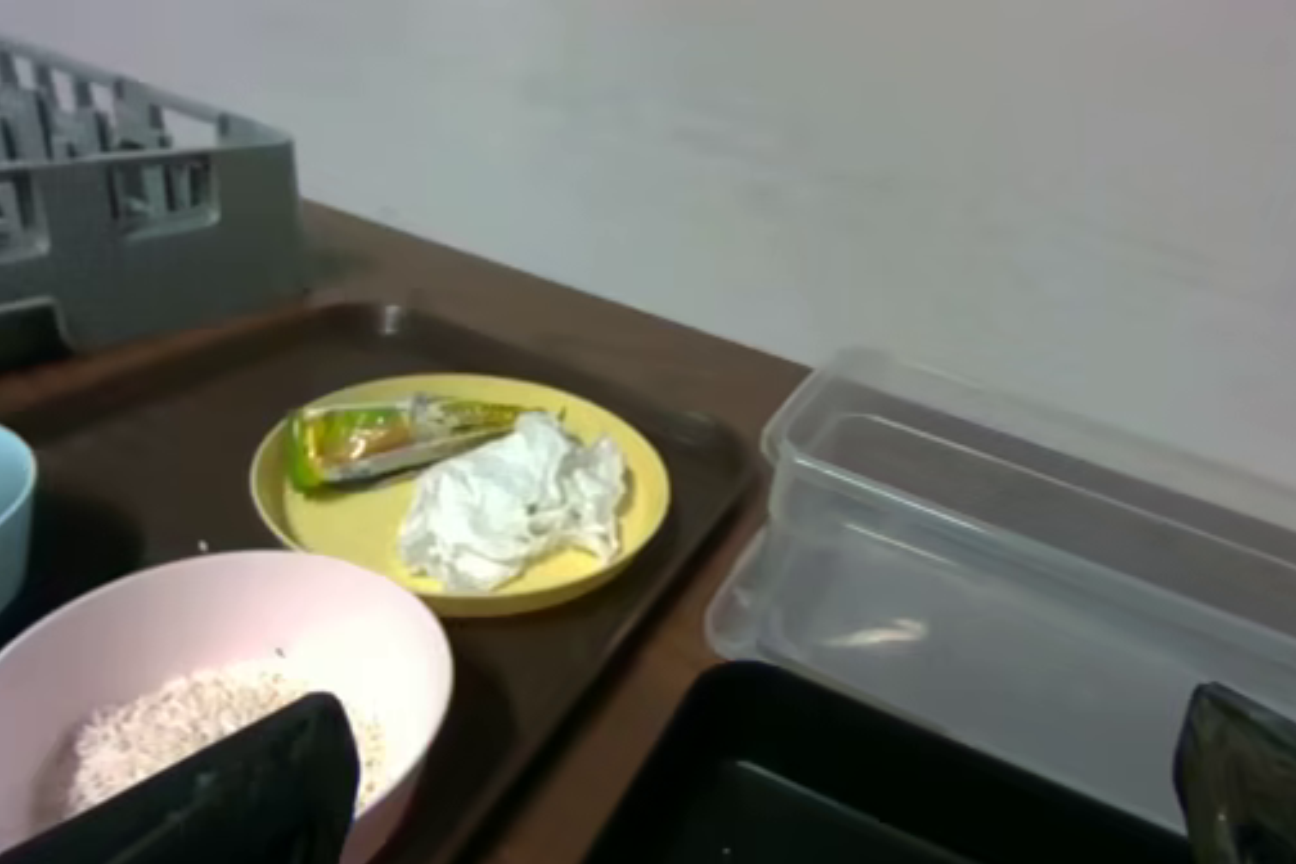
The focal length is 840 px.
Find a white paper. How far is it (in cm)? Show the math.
Position in the image: (518, 500)
Edge pixels: (401, 527), (624, 474)
Apparent size = sqrt((624 - 401)^2 + (527 - 474)^2) = 229 px
True size ≈ 10.3 cm
Depth = focal length * true size / apparent size = 840 * 10.3 / 229 = 37.8 cm
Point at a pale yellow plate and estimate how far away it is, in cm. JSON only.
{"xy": [340, 525], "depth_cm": 35.9}
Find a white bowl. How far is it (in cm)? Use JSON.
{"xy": [199, 615], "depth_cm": 26.3}
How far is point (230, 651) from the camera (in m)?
0.27
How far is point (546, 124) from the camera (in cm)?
62.2
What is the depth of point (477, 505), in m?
0.37
